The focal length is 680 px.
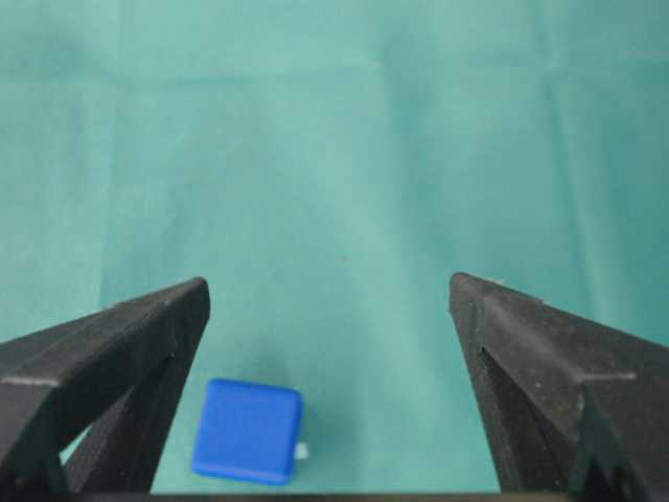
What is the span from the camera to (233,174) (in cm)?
35.6

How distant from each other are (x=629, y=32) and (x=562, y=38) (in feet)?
0.13

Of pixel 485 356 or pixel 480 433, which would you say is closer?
pixel 485 356

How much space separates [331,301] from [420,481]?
0.316ft

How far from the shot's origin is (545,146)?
36.5 centimetres

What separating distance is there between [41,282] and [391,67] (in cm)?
21.6

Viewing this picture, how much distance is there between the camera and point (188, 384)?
327 millimetres

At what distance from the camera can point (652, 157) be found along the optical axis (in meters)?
0.36

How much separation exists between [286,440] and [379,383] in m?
0.07

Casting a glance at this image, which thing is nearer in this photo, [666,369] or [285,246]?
[666,369]

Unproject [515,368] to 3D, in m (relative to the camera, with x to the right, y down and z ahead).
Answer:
(0.031, 0.018, 0.114)

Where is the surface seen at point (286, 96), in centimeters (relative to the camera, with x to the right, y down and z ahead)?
(-2.3, -8.9, 36.8)

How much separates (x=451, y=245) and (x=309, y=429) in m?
0.12

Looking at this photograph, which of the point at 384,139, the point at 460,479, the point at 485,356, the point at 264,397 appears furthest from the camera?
the point at 384,139

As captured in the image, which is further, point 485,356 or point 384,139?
point 384,139

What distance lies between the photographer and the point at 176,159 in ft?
1.17

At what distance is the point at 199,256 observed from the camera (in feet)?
1.13

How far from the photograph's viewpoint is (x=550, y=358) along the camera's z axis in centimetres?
10.0

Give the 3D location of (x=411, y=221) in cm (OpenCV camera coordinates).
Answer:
(4.3, -2.0, 35.4)

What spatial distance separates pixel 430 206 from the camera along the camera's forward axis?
1.168ft

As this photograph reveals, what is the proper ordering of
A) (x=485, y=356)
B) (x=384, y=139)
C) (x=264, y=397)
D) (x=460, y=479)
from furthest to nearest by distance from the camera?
(x=384, y=139), (x=460, y=479), (x=264, y=397), (x=485, y=356)

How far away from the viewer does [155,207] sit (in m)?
0.35

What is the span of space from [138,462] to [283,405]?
0.535 feet
